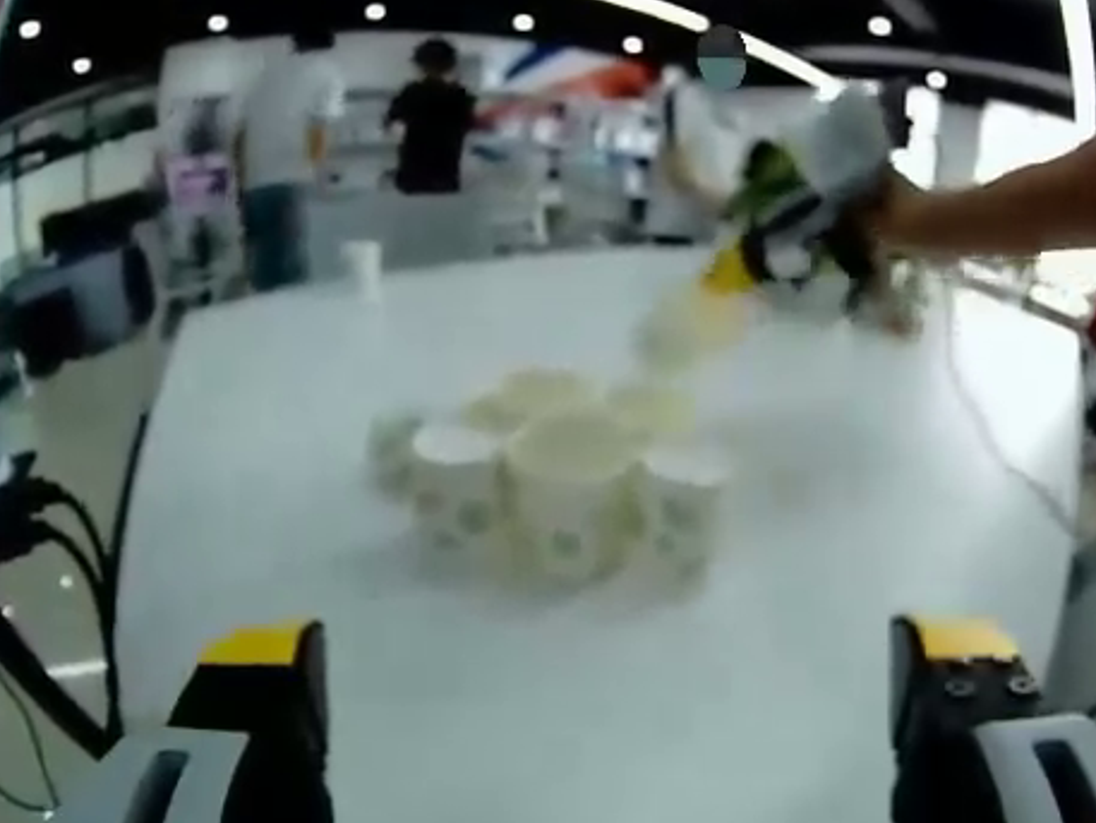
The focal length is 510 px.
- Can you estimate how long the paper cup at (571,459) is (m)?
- It's 0.103 m long.
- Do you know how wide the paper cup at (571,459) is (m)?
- About 0.062 m, judging by the image.
